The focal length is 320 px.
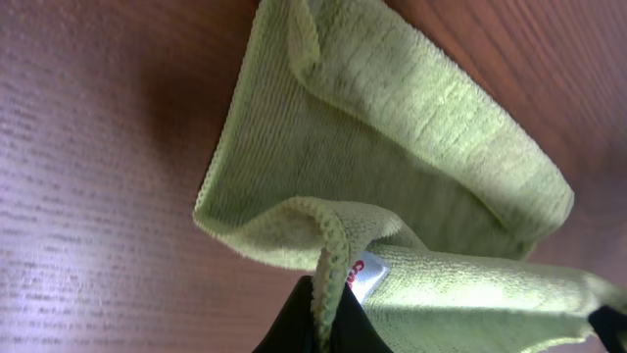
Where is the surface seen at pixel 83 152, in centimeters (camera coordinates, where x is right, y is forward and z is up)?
(-7.7, 10.4, 0.8)

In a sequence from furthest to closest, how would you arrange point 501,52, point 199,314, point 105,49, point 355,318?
point 501,52
point 199,314
point 105,49
point 355,318

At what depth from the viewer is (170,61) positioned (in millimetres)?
108

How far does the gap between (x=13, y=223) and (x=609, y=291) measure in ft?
1.092

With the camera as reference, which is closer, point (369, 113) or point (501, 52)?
point (369, 113)

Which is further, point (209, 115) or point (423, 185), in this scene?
point (423, 185)

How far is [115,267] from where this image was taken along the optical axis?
4.79 inches

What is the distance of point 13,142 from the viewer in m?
0.095

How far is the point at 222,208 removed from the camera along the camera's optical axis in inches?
5.29

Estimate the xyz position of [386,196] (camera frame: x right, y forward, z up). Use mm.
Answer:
(40, 181, -11)

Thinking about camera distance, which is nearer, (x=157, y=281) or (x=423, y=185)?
(x=157, y=281)

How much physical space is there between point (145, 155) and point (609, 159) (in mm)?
426

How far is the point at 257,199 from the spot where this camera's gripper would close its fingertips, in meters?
0.058

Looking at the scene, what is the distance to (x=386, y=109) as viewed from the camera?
0.158 metres

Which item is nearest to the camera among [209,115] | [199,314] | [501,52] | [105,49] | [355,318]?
[355,318]

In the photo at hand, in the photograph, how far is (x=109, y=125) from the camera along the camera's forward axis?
10.5cm

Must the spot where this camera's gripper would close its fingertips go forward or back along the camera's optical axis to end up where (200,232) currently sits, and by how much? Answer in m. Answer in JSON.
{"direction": "forward", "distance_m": 0.039}

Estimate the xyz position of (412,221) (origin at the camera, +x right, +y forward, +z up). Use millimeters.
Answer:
(61, 200, -27)

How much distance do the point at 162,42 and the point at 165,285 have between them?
0.096 metres

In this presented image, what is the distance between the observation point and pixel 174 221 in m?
0.127

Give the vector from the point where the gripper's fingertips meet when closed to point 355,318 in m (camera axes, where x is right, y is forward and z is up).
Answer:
(0.009, -0.030, 0.005)

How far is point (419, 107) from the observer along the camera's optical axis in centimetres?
16.6

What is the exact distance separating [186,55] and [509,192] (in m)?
0.234

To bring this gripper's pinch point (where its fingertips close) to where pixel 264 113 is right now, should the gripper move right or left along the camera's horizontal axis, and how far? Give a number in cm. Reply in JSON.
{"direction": "left", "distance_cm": 2.0}

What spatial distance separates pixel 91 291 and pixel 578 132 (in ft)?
1.180

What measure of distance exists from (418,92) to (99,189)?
5.74 inches

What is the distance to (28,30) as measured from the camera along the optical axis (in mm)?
88
